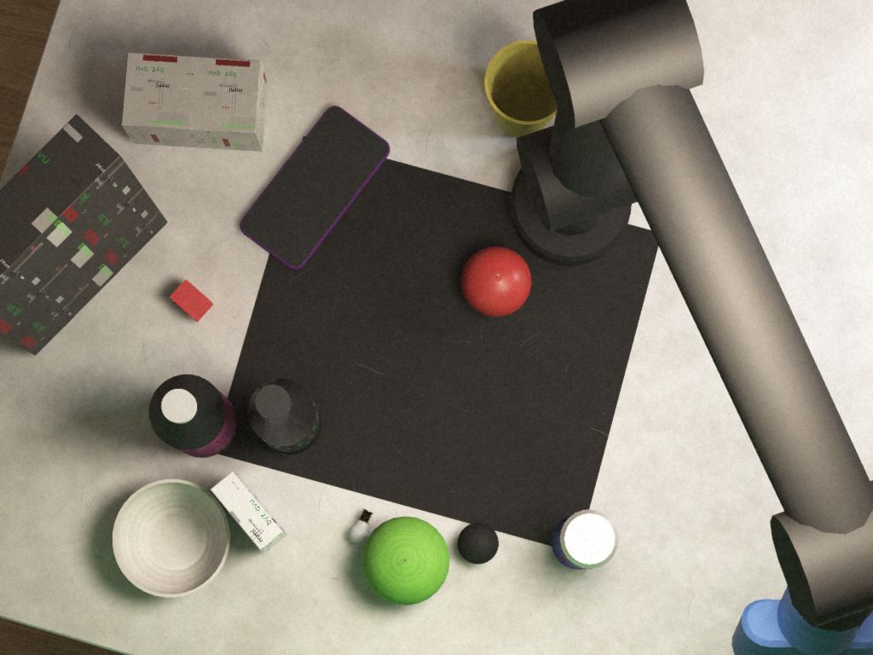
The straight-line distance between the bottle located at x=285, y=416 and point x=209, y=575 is 0.25 m.
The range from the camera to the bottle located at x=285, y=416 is 1.68 m.
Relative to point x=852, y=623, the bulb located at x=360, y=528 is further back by 0.35 m.
